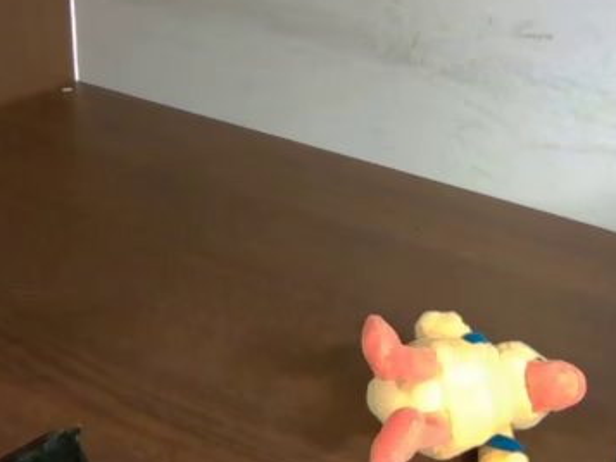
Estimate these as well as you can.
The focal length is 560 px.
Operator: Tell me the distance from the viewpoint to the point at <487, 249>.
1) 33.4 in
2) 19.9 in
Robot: 2
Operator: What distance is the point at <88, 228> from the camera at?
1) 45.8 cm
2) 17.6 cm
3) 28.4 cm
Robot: 1
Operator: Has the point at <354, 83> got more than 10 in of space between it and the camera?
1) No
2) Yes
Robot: 2
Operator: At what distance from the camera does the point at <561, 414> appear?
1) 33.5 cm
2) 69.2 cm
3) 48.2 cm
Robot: 1
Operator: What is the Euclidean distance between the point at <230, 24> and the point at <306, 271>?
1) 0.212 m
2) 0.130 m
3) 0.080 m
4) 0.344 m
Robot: 4
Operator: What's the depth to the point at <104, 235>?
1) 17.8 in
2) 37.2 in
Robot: 1
